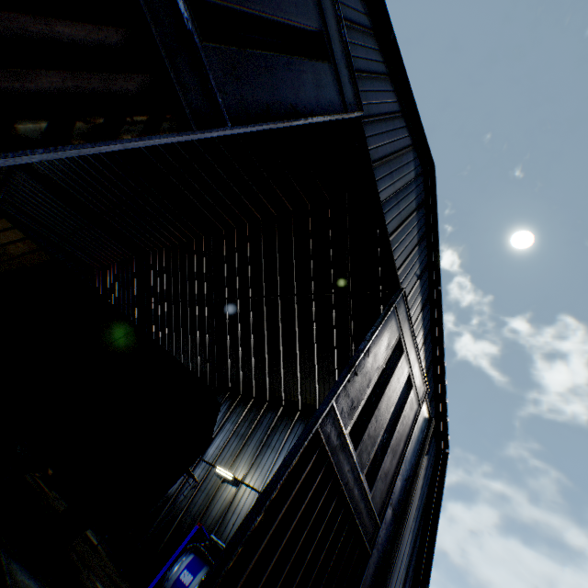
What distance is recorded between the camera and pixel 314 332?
709 inches

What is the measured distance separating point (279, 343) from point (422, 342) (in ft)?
32.7

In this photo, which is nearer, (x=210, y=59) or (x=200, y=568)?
(x=210, y=59)

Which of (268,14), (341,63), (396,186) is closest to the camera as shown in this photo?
(268,14)

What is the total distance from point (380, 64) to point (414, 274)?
7.55m

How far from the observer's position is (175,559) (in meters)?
11.5

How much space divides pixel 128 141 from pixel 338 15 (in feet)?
24.7

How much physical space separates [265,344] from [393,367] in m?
12.4

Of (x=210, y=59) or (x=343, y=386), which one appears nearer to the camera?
(x=210, y=59)

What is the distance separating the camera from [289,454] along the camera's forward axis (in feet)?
18.4

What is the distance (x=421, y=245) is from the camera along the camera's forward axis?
12703 millimetres

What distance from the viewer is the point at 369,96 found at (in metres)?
9.30

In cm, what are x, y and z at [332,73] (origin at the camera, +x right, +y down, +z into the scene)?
(94, -545, 728)

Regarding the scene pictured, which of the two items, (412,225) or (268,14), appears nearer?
(268,14)

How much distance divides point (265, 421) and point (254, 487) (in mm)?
3955

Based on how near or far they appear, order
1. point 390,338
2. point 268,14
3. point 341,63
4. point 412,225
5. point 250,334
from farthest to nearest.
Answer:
point 250,334 → point 412,225 → point 390,338 → point 341,63 → point 268,14

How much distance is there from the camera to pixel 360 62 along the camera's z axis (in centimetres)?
891

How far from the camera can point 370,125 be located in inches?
365

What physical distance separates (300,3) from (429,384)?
13.4m

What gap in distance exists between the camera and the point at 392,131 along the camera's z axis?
35.1 feet

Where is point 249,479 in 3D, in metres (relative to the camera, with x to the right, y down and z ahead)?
(-2.54, 10.57, 16.78)

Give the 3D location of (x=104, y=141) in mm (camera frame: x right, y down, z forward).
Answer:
(-2114, -1694, 3275)

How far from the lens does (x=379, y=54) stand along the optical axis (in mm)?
10086
